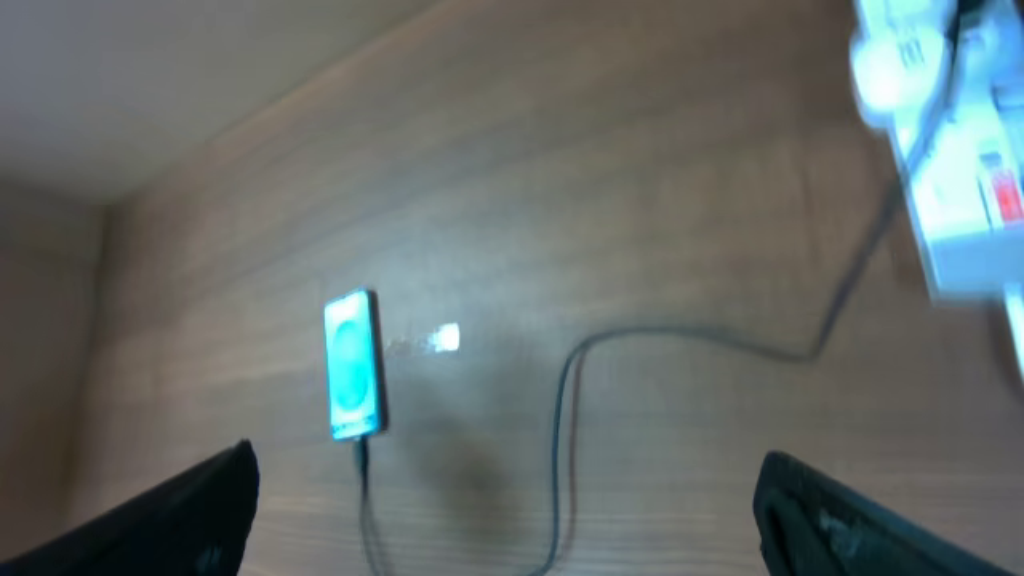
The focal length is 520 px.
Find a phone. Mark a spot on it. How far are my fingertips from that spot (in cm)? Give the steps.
Where the fingertips would meet: pixel (505, 477), depth ≈ 9.5 cm
Phone: pixel (357, 400), depth ≈ 51.0 cm
Ahead = object depth - fingertip depth = 51.0 - 9.5 = 41.5 cm
Right of the fingertips ≈ -14.7 cm
Down from the fingertips ≈ 7.8 cm
Total distance = sqrt(ahead^2 + right^2 + down^2) = sqrt(41.5^2 + (-14.7)^2 + 7.8^2) = 44.7 cm
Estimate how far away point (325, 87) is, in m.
0.65
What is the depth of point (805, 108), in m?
0.35
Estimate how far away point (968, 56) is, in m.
0.26
